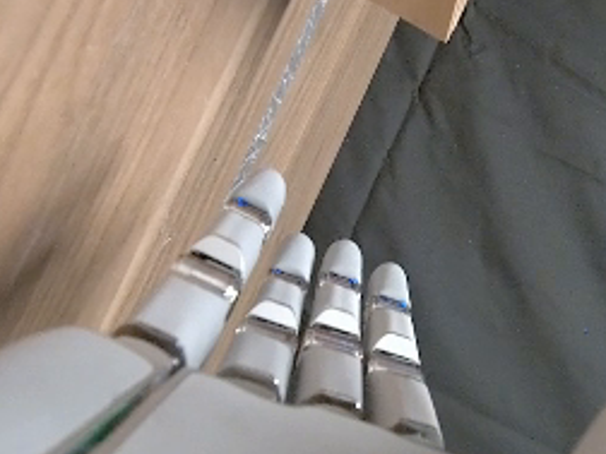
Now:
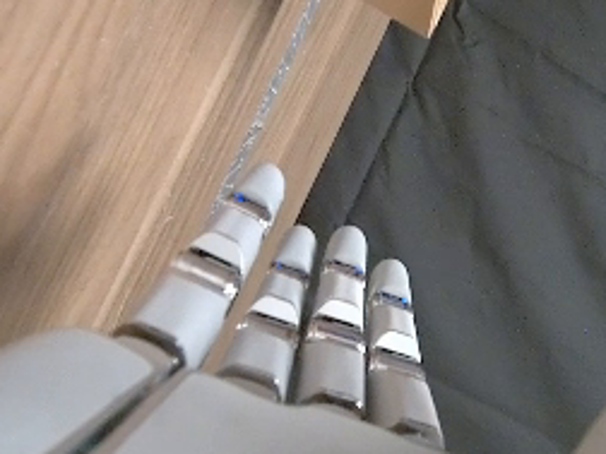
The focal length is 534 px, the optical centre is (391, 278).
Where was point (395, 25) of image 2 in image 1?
[403, 31]
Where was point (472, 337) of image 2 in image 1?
[484, 352]
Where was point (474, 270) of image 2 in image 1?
[485, 283]
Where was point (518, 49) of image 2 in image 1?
[526, 54]
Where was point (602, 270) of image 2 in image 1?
out of view
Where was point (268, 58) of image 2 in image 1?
[271, 67]
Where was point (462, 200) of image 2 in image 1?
[471, 211]
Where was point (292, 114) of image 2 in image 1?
[296, 125]
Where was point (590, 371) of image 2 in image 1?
out of view
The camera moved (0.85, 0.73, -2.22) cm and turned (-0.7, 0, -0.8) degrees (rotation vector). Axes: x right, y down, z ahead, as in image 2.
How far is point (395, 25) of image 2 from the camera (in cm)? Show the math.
Match in image 1: (403, 31)
Lens distortion: small, but non-square pixels can throw off triangulation
Estimated depth ≈ 63.1 cm
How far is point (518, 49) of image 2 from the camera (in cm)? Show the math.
Match in image 1: (526, 54)
Lens distortion: small, but non-square pixels can throw off triangulation
Estimated depth ≈ 63.9 cm
